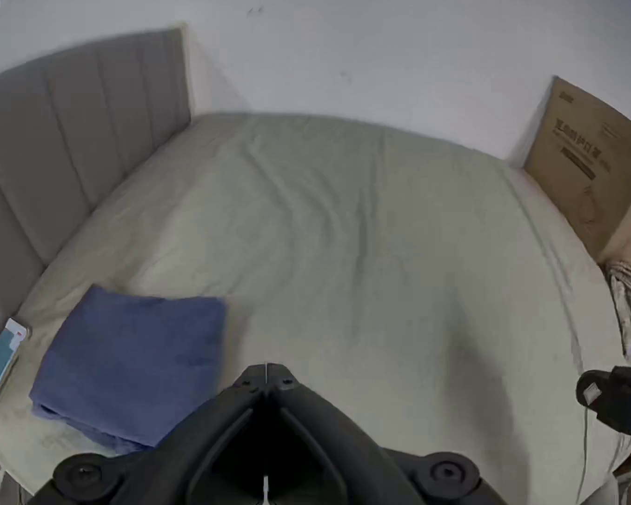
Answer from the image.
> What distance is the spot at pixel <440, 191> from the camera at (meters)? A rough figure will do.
0.65 meters.
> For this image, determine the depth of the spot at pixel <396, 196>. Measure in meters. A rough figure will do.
0.60 meters.
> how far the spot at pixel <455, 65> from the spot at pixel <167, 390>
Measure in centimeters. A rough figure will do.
122 centimeters.
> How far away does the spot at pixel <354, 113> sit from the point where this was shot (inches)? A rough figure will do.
36 inches.
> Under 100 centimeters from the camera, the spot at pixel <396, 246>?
Yes.
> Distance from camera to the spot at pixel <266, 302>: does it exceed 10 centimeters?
Yes.
